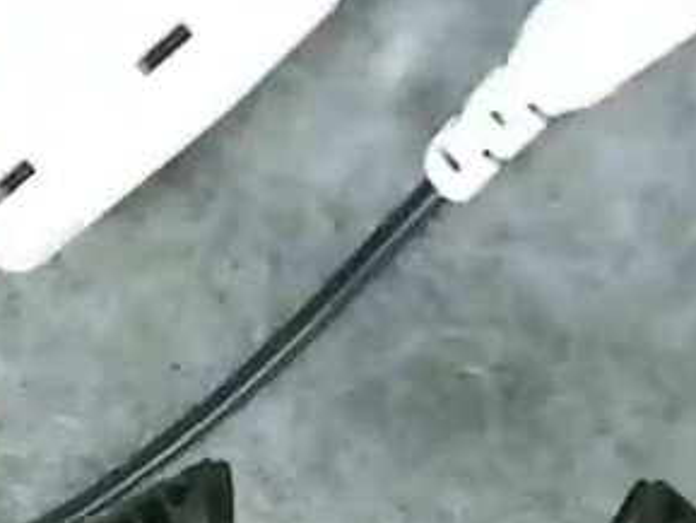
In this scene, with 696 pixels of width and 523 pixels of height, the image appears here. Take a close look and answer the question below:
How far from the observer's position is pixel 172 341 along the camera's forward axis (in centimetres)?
14.1

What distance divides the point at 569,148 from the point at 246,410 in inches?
2.12

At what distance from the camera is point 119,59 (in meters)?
0.106

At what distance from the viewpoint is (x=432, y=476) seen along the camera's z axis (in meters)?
0.150

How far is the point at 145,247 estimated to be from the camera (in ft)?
0.445

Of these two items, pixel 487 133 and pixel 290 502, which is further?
pixel 290 502

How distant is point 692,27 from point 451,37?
0.028 m

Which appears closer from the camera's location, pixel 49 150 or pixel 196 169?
pixel 49 150

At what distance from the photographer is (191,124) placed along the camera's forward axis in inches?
4.32

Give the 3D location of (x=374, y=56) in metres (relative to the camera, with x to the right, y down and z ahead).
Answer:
(0.003, -0.024, 0.127)

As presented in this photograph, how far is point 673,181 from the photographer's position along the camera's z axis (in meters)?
0.134

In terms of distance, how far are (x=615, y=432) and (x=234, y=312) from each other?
54 mm

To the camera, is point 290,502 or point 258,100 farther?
point 290,502

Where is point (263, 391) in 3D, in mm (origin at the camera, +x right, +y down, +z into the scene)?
(-11, 17, 144)

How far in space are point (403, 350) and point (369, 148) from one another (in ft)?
0.091

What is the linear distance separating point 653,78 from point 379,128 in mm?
32

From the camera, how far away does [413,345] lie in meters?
0.142

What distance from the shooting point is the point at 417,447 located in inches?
5.82

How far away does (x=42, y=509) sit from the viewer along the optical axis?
150mm

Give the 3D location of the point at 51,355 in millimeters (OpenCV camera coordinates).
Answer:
(-39, 12, 141)

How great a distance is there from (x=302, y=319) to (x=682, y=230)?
4.9 centimetres
